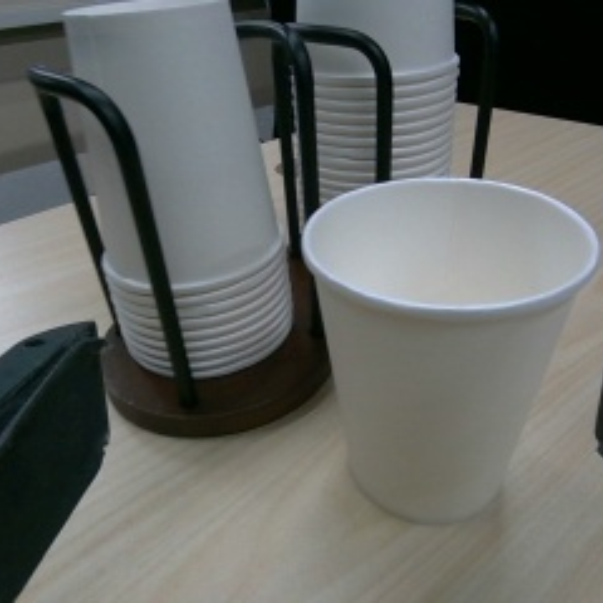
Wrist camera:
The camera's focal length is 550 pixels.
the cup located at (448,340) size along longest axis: 4 in
